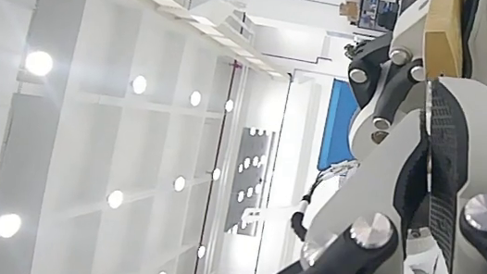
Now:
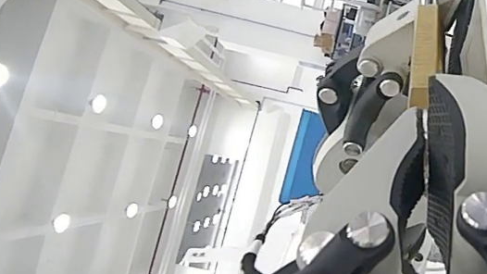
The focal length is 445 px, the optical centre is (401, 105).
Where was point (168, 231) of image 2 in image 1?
[215, 202]
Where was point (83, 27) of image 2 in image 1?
[117, 11]
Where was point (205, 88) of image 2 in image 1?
[237, 63]
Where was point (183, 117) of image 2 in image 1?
[219, 92]
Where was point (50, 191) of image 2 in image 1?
[102, 170]
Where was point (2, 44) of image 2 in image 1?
[42, 33]
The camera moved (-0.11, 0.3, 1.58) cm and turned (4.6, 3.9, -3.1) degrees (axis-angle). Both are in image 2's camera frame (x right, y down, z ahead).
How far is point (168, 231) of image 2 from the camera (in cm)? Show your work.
In image 1: (215, 202)
Lens distortion: too large to triangulate
Depth by eye ≈ 562.8 cm
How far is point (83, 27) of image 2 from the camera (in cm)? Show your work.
In image 1: (117, 11)
Lens distortion: too large to triangulate
Depth by eye ≈ 383.1 cm
